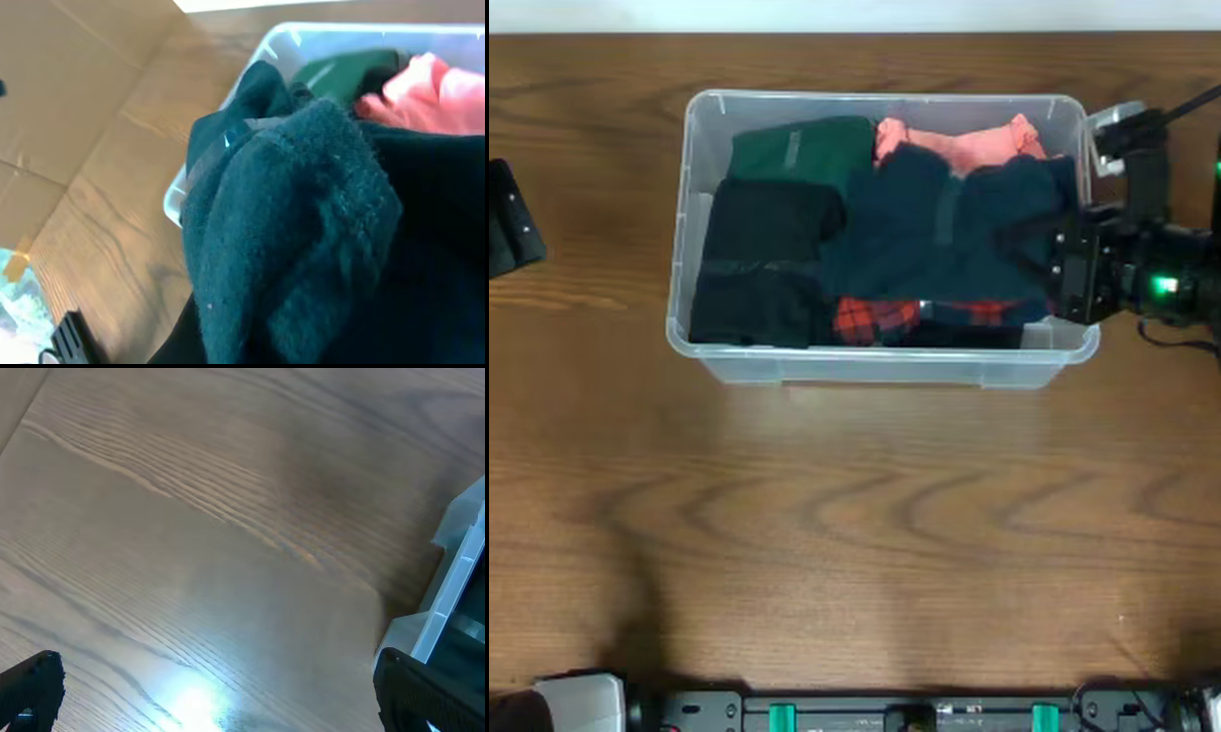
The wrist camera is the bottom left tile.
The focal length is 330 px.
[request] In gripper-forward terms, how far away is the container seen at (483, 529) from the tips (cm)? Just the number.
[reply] 17.6
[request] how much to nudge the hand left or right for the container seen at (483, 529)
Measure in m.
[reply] right: 0.223
